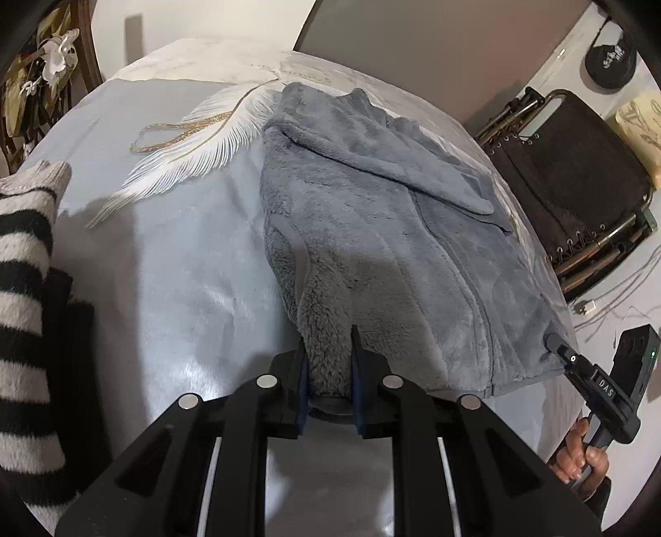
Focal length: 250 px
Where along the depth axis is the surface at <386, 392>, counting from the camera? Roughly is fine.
From the lens, the surface at <386, 392> is about 7cm away.
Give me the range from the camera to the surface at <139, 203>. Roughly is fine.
In camera coordinates, the surface at <139, 203> has a depth of 16cm.
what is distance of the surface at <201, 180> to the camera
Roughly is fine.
The surface at <201, 180> has a depth from the camera of 19cm.
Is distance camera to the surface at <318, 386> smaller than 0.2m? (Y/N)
Y.
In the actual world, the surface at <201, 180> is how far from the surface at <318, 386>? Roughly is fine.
The Euclidean distance from the surface at <201, 180> to the surface at <318, 386> measures 19cm.
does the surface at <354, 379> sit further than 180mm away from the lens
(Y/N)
N.
